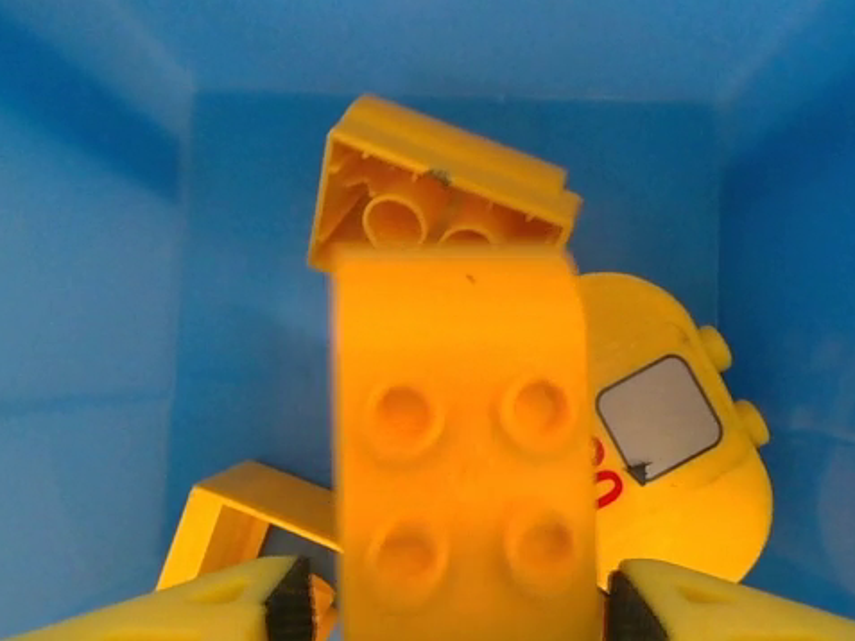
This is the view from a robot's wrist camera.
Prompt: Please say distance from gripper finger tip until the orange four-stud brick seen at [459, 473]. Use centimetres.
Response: approx 2.4 centimetres

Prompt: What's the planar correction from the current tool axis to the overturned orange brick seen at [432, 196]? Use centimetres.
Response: You'd move 0.5 centimetres to the left and 3.7 centimetres up.

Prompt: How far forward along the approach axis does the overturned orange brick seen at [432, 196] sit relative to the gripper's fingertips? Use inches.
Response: Around 2.4 inches to go.

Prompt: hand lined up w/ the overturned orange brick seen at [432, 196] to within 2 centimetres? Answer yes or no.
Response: no

